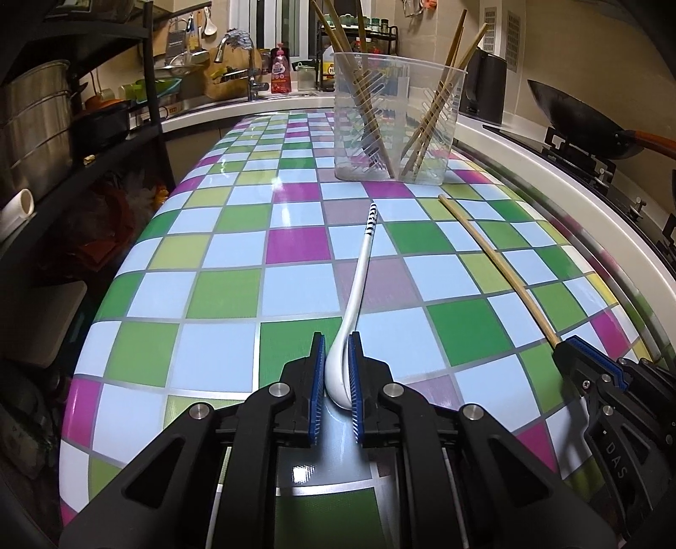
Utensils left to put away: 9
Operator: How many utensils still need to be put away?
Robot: There are 9 utensils left to put away.
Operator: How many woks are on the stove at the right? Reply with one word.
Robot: One
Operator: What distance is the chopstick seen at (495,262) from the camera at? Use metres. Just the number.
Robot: 0.192
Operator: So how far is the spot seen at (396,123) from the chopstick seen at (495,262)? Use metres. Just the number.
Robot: 0.186
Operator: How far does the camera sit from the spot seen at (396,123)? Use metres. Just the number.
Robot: 0.255
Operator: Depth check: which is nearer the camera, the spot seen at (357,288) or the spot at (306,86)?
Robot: spot seen at (357,288)
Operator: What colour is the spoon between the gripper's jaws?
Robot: White with black marks
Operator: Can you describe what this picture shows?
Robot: A black gripper is at a spoon on a colourful checkered kitchen surface, with a clear container of chopsticks behind it and a stove to the right.
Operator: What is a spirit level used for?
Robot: A spirit level is used to check whether a surface is perfectly horizontal or vertical.
